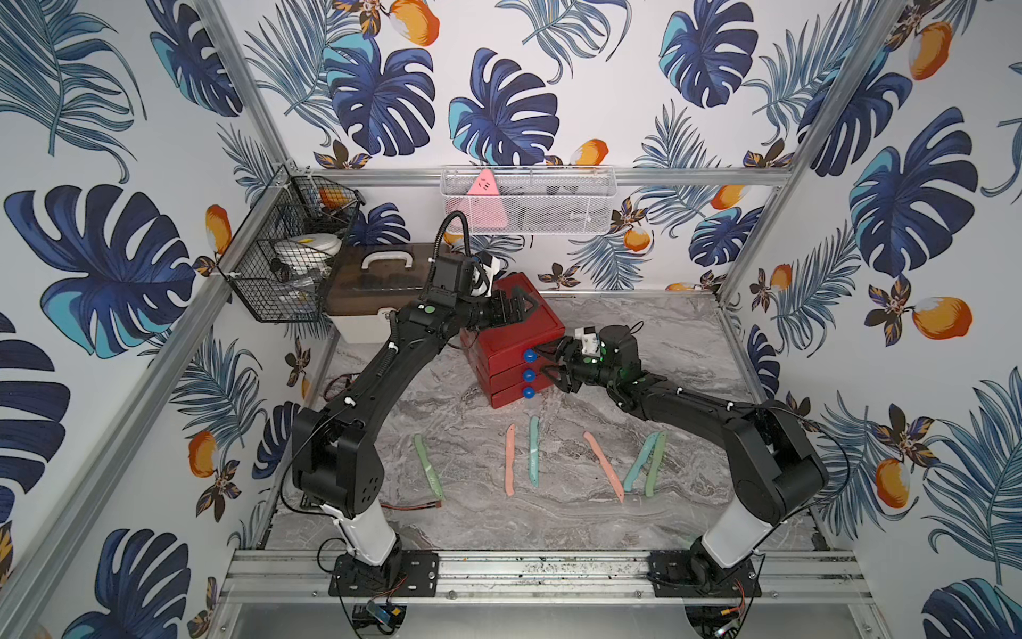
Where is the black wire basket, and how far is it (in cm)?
(282, 266), 84.0 cm
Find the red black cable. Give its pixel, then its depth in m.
(437, 504), 0.845 m
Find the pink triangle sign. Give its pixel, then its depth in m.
(485, 186), 0.901 m
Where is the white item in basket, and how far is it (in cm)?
(310, 254), 81.7 cm
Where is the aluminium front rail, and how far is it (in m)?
(247, 576), 0.775 m
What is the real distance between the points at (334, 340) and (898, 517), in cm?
133.4
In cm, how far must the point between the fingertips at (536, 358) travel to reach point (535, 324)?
7.6
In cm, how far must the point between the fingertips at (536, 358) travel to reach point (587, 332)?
12.8
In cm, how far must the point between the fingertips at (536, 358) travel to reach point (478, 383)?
22.1
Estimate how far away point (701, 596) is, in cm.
73.4
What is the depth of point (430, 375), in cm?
105.3
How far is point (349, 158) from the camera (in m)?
0.935
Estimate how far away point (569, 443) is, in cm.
93.4
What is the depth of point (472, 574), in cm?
77.4
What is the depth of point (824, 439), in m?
0.867
